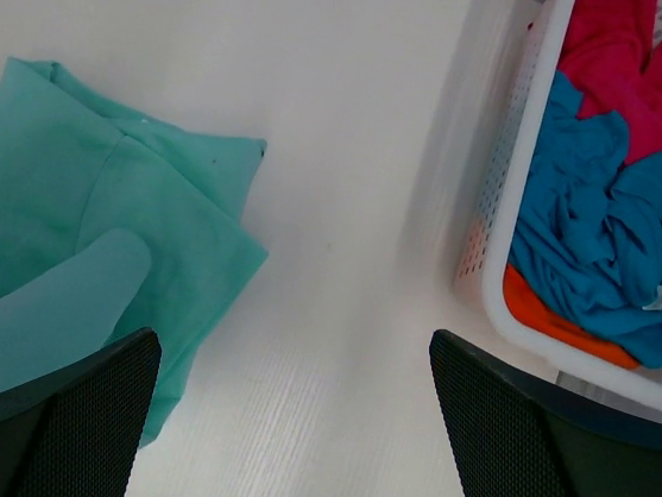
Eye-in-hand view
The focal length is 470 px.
1. Camera-to-basket seen at (x=653, y=388) range in cm? Roughly is fine.
31
2. Is the basket seen at (x=653, y=388) to the gripper's left or to its right?
right
